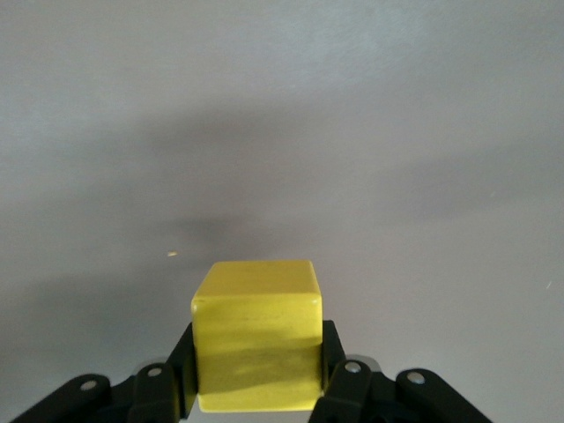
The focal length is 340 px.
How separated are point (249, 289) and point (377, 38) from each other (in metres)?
0.233

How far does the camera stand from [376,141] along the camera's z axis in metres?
0.297

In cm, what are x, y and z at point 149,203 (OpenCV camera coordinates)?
(-12.5, -0.9, 31.5)

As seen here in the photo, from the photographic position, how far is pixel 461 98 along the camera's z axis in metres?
0.284

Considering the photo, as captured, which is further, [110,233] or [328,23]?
[110,233]

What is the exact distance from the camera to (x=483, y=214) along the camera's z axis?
0.322 m

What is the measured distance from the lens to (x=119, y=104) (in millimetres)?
284

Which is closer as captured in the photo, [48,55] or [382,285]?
[48,55]

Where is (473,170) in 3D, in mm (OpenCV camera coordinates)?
(172, -38, 307)

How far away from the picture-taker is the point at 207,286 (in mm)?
136

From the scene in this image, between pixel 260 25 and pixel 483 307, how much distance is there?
13.85 inches

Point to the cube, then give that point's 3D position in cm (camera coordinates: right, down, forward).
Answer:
[256,333], at (-1.0, 4.5, 12.6)

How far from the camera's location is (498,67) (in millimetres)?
276

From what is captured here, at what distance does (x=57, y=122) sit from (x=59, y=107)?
12mm

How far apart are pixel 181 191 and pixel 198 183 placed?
1.8cm

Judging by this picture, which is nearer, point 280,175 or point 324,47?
point 324,47

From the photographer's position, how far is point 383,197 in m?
0.315

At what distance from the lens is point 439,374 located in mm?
394
